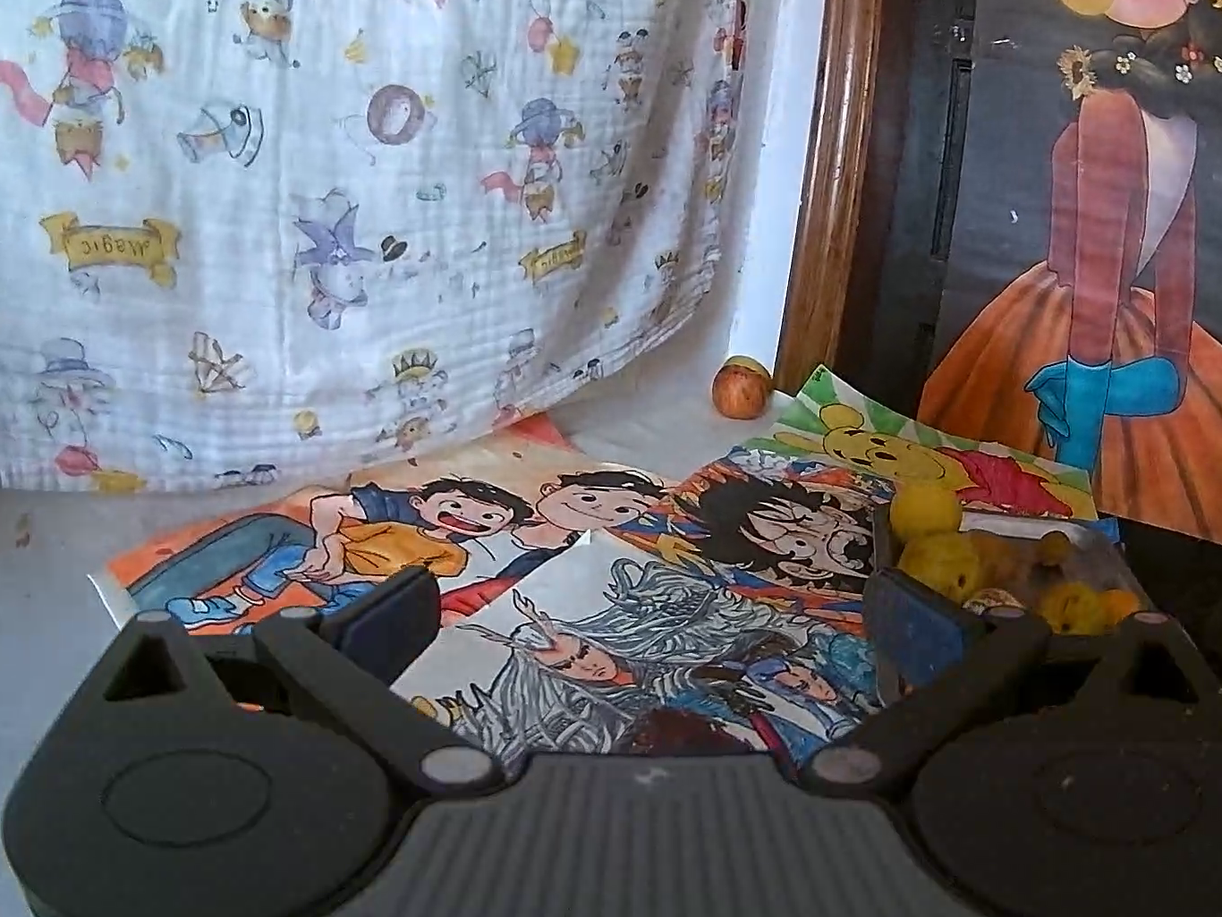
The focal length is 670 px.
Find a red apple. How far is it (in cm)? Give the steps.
Location: (742, 382)
Opposite edges: (713, 381), (770, 395)
Apparent size = √((770 − 713)² + (395 − 381)²) = 59 px
Actual size ≈ 6.5 cm
Distance from the camera = focal length × actual size ÷ apparent size = 670 × 6.5 ÷ 59 = 73.8 cm
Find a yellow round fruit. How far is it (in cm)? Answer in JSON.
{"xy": [926, 507], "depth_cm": 43.1}
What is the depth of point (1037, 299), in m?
0.84
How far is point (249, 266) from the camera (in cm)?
27.3
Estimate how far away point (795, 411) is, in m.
0.75
